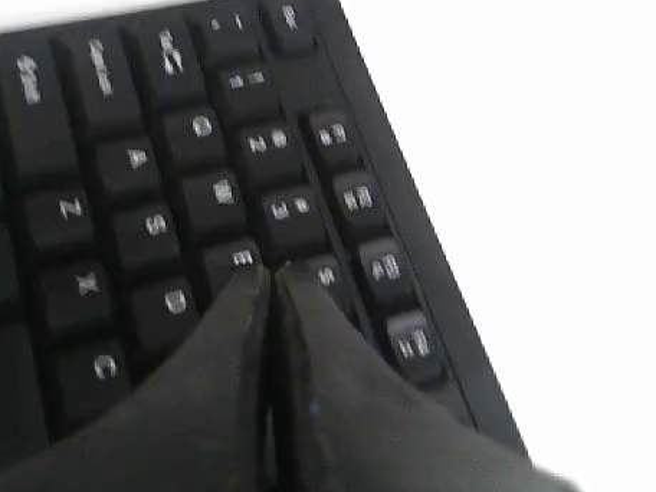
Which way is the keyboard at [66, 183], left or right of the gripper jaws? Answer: left
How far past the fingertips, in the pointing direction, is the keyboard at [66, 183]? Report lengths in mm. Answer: 66 millimeters
